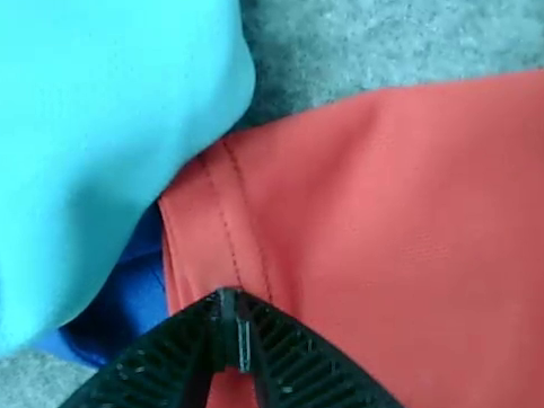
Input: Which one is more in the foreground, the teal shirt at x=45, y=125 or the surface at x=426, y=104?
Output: teal shirt at x=45, y=125
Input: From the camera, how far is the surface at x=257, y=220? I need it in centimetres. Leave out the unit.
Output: 12.6
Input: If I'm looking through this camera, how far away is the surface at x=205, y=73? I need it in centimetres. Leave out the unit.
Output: 9.2
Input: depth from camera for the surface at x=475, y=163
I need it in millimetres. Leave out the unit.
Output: 129
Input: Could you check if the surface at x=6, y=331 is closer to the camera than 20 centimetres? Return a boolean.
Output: true
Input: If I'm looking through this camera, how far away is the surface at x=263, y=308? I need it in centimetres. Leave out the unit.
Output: 11.6
